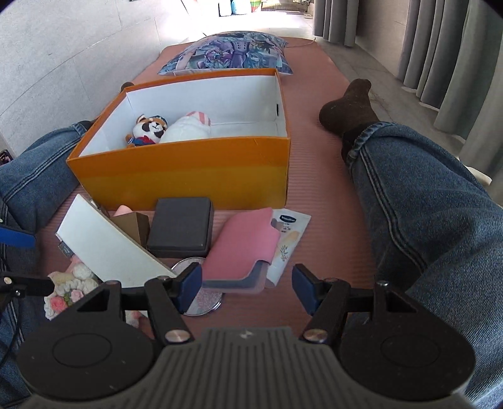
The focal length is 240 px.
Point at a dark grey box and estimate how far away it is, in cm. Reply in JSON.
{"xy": [180, 225], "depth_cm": 27.4}
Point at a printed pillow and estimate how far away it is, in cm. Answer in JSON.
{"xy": [229, 53], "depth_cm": 50.1}
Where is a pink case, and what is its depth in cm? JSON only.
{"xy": [242, 248], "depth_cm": 23.6}
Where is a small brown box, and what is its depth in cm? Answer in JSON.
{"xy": [134, 225], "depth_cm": 26.3}
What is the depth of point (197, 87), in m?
0.380
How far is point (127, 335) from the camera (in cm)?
5.1
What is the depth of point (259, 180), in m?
0.276
